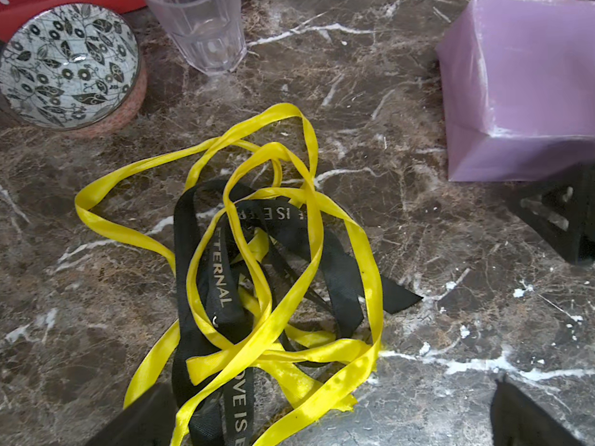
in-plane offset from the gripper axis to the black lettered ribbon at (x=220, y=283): 3.6 in to the left / 2.9 in down.
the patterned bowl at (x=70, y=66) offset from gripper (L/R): 10.0 in to the left.
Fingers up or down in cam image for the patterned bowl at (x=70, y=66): Up.
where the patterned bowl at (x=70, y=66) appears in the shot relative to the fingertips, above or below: Above.
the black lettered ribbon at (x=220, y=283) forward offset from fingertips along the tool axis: 6.0 in.
